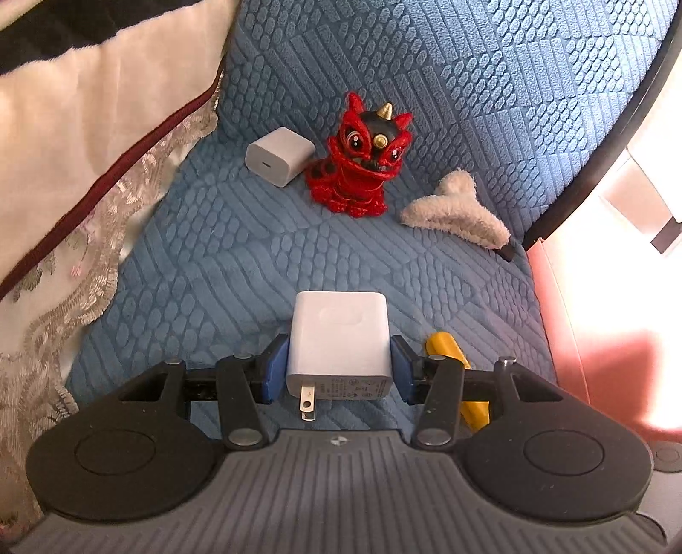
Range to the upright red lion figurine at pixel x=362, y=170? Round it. About 22 centimetres
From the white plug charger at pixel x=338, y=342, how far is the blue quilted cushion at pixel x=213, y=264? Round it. About 10 centimetres
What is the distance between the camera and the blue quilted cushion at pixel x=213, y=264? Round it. About 19 centimetres
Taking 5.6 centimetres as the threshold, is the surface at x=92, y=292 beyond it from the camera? Yes
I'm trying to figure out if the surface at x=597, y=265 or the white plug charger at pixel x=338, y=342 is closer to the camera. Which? The white plug charger at pixel x=338, y=342
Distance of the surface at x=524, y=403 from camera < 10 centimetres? Yes
